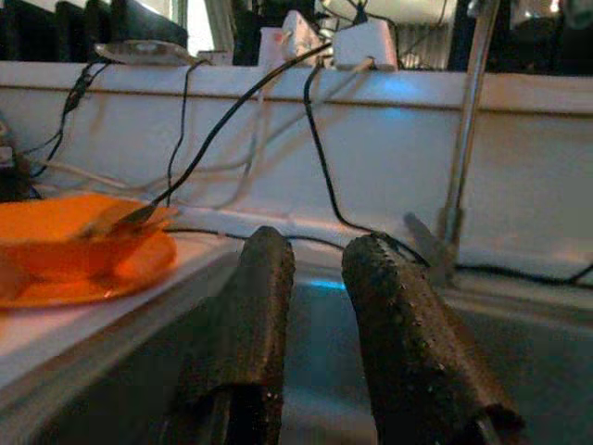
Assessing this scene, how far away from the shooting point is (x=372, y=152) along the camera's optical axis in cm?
46.2

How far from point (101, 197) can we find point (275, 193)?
0.740ft

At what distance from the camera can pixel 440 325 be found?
0.063 m

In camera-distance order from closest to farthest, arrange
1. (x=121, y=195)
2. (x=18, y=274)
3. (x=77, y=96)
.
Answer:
(x=18, y=274) → (x=77, y=96) → (x=121, y=195)

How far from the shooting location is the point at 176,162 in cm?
53.8

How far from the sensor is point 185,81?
49.8 centimetres

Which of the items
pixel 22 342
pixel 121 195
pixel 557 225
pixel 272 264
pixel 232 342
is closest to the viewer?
pixel 232 342

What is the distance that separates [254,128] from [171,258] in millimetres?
207

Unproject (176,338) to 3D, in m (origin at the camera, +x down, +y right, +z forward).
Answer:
(0.106, -0.105, 0.324)

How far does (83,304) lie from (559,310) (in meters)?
0.462

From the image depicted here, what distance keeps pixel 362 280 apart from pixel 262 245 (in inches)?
1.02

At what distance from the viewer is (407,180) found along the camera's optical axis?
455 mm

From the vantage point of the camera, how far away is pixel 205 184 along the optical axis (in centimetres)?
54.8

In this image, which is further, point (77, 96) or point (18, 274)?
point (77, 96)

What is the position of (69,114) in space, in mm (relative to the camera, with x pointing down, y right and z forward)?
(-170, -368, 597)

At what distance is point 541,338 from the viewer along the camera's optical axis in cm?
36.0

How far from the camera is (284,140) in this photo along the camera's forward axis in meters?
0.497

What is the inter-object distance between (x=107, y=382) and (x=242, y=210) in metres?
0.320

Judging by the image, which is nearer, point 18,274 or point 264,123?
point 18,274

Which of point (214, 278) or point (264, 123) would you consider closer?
point (214, 278)

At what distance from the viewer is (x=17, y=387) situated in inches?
8.65

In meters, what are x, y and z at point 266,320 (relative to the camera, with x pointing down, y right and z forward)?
(0.018, -0.005, 0.065)

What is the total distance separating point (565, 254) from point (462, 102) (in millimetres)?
226
